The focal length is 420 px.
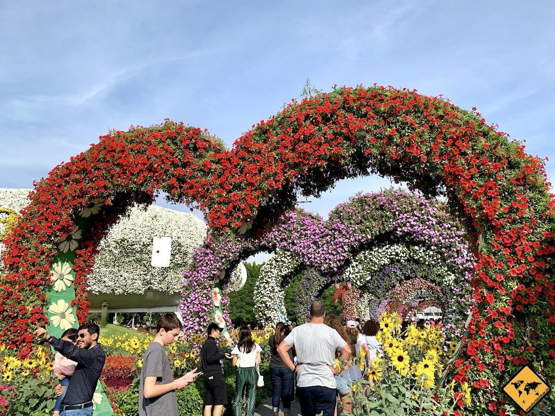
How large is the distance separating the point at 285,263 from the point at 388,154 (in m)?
9.24

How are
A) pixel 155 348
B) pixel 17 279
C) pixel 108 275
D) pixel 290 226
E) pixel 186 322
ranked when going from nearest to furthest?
pixel 155 348 → pixel 17 279 → pixel 186 322 → pixel 290 226 → pixel 108 275

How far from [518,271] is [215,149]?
3.83 m

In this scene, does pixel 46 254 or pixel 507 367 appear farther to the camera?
pixel 46 254

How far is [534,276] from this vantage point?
3.86m

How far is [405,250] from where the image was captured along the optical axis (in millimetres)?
14188

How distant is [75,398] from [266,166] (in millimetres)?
3123

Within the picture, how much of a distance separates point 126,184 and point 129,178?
0.35ft

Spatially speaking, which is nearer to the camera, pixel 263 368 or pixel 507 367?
pixel 507 367

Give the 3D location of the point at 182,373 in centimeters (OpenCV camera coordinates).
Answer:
(-163, 283, 710)

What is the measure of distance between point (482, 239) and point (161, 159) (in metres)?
4.02

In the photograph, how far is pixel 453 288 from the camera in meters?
12.0

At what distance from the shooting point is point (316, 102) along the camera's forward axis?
5.06 metres

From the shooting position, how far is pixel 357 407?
341 cm

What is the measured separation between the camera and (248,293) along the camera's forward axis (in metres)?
35.1

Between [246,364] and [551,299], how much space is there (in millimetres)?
4218

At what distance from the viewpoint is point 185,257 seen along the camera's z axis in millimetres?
20078

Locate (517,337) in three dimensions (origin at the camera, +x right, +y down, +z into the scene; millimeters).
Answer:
(2219, 1200, 3850)

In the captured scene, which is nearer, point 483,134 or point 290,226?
point 483,134

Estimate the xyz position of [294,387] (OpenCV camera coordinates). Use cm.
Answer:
(39, 412, 952)

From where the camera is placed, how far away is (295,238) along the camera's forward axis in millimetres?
13195

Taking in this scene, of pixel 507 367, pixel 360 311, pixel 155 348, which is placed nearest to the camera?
pixel 155 348

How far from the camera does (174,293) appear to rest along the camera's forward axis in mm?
20359
